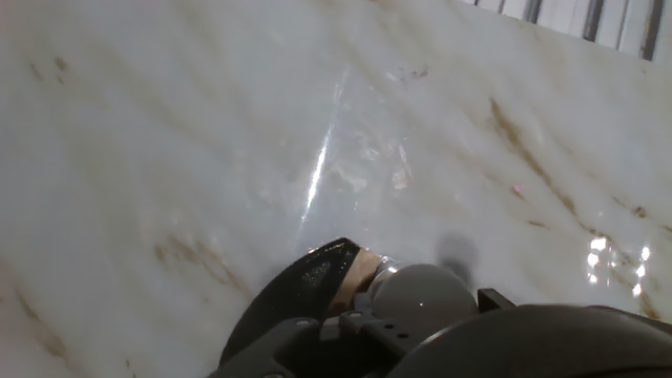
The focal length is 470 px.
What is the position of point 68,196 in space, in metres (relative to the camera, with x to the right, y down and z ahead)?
(-0.178, 0.004, 0.309)

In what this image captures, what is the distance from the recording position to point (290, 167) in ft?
1.05

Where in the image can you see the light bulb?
[421, 297]

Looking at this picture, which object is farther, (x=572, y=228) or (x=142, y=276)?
(x=572, y=228)

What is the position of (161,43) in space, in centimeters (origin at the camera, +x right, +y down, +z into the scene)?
(-12.3, -10.0, 32.2)

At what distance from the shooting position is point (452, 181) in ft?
1.08

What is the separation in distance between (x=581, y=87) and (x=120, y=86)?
0.32 metres

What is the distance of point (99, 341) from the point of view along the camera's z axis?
30.3cm

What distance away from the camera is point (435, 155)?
12.94 inches

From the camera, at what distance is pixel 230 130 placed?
0.32 meters

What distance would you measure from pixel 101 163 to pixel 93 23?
95 millimetres

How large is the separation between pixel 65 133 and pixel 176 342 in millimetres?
155

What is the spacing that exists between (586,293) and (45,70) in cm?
39.4

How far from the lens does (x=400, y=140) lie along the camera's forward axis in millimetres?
328

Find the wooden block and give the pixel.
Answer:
[360,274]

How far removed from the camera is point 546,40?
0.34 meters

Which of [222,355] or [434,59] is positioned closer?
[222,355]

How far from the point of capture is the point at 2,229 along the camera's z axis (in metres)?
0.30
